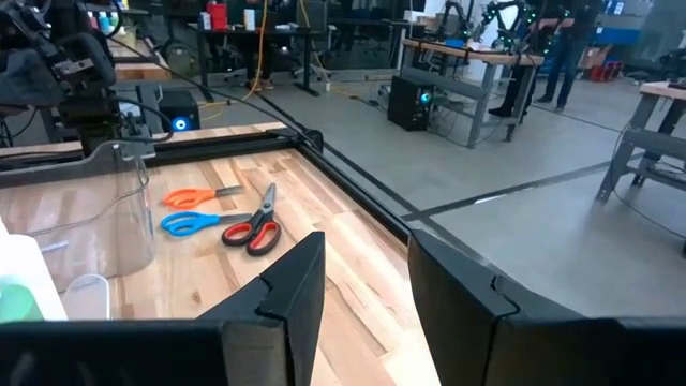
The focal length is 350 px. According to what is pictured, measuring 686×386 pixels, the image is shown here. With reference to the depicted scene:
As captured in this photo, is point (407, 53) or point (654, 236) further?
point (407, 53)

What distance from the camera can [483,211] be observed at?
91.82 inches

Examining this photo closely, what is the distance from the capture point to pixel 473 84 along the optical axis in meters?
3.354

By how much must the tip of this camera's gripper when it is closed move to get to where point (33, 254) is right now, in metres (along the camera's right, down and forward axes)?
(-0.212, 0.023, 0.118)

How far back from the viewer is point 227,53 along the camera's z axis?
4.506 m

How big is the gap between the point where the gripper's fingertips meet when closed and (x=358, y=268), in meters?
0.346

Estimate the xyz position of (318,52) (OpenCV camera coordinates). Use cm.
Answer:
(-32.4, -204.8, 510.7)

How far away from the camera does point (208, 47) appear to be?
4454 millimetres

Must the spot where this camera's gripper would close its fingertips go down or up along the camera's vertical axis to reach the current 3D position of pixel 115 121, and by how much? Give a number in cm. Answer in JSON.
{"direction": "up", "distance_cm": 14.0}

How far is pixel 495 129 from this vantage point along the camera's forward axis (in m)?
3.660

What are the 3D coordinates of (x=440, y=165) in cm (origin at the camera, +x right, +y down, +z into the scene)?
(83.3, -22.3, 294.8)

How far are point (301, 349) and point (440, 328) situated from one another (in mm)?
35

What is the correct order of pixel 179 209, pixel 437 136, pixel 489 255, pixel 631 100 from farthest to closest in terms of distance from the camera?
pixel 631 100, pixel 437 136, pixel 489 255, pixel 179 209

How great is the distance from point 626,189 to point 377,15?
12.518ft

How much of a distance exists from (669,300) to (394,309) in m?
2.073

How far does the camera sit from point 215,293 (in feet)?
1.284

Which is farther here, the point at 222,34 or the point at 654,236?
the point at 222,34

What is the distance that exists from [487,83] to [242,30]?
2.552m

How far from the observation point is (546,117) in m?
4.530

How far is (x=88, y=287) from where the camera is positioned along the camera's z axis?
0.385 meters

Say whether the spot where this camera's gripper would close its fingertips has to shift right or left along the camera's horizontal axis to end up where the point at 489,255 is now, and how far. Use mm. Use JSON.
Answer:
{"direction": "right", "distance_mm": 802}

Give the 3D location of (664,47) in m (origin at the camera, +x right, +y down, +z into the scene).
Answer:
(4.392, -1.961, 4.716)

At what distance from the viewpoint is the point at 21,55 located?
389mm

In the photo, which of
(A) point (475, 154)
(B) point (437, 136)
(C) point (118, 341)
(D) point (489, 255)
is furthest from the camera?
(B) point (437, 136)

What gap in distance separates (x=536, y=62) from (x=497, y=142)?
0.801 meters

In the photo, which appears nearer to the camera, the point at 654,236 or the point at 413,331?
the point at 413,331

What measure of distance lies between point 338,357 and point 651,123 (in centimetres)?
352.9
